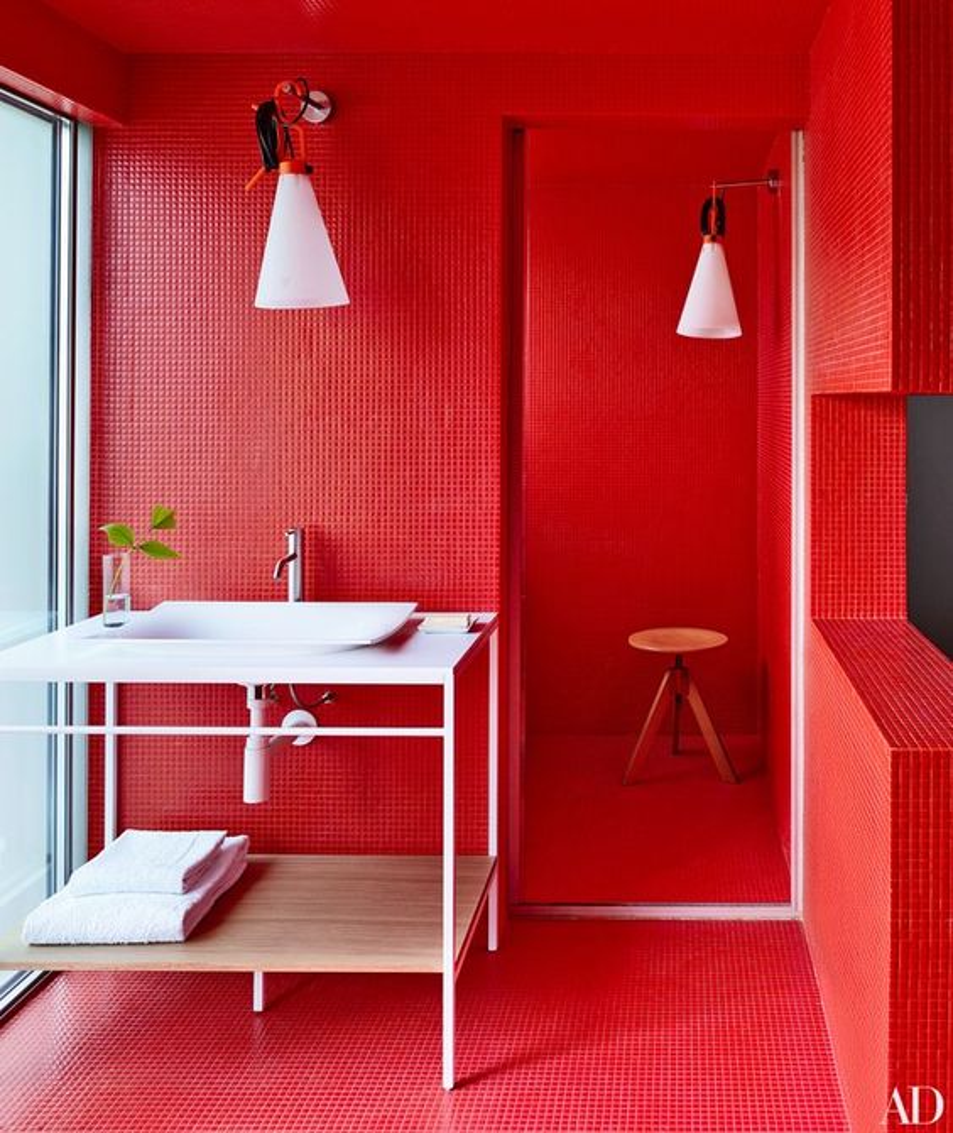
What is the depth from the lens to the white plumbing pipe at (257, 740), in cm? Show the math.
Edge pixels: (257, 686), (255, 805)
True size across the view ~ 29.8 cm
Size in the image = sqrt((257 - 255)**2 + (805 - 686)**2) = 119 px
Focal length ~ 1260 px
Distance = focal length * true size / size in the image = 1260 * 29.8 / 119 = 315.5 cm
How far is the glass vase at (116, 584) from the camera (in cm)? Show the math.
Edge pixels: (116, 550), (116, 627)
True size across the view ~ 19.1 cm
Size in the image = 627 - 550 = 77 px
Distance = focal length * true size / size in the image = 1260 * 19.1 / 77 = 312.5 cm
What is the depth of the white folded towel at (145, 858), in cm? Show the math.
Edge pixels: (65, 891), (225, 833)
True size across the view ~ 41.3 cm
Size in the image = sqrt((225 - 65)**2 + (891 - 833)**2) = 170 px
Distance = focal length * true size / size in the image = 1260 * 41.3 / 170 = 306.1 cm
